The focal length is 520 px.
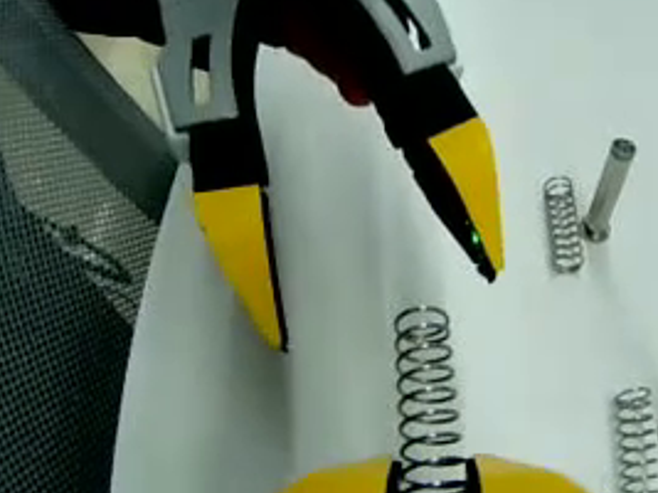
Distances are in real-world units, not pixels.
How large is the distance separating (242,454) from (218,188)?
11.1 centimetres

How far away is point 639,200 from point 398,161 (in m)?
0.14

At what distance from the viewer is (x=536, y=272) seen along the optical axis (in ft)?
0.75

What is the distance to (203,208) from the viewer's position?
15.1 centimetres

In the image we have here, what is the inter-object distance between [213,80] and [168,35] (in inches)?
0.99

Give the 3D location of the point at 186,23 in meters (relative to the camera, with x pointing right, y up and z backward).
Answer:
(-0.051, 0.073, -0.159)

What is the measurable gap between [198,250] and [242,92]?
0.405 feet

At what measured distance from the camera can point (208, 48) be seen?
0.16 m

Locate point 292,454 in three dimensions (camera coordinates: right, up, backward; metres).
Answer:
(-0.017, -0.082, -0.195)

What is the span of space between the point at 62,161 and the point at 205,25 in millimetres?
144

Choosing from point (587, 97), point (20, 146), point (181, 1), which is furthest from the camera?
point (587, 97)

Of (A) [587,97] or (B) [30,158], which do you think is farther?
(A) [587,97]

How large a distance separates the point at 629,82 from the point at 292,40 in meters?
0.24

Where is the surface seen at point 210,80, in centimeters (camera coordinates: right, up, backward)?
(-3.9, 5.1, -15.5)

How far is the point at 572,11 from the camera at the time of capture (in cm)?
37.1

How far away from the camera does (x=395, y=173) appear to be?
0.913 ft

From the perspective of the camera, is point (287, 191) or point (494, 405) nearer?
point (494, 405)

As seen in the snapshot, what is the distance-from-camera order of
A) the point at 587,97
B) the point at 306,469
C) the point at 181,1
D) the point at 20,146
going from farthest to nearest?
the point at 587,97 > the point at 20,146 > the point at 306,469 > the point at 181,1

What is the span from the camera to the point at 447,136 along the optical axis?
151 millimetres

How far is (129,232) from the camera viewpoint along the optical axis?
0.964 feet

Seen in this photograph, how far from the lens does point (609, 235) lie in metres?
0.23

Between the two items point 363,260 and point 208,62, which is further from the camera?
point 363,260

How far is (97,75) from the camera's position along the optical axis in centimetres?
26.6
